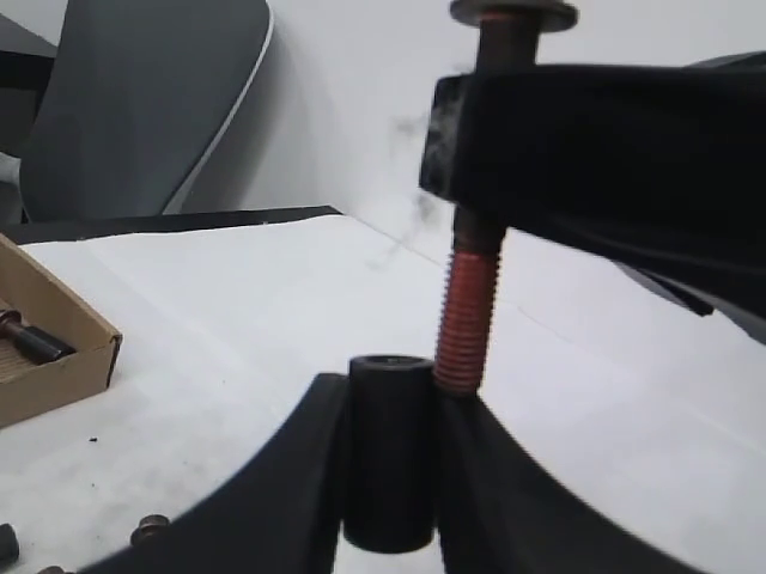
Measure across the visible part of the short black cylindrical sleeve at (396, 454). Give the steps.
Real size ≈ 1.5 cm
Edge pixels: (350, 453), (436, 456)
Size in pixels = sqrt((436 - 350)^2 + (456 - 453)^2) = 86 px
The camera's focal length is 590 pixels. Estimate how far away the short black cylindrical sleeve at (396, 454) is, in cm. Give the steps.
Distance = focal length * real size / size in pixels = 590 * 1.5 / 86 = 10.3 cm
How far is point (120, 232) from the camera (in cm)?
58.1
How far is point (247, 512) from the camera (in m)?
0.070
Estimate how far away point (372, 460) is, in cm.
10.4
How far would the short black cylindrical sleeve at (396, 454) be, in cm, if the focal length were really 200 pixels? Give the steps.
Distance = focal length * real size / size in pixels = 200 * 1.5 / 86 = 3.5 cm
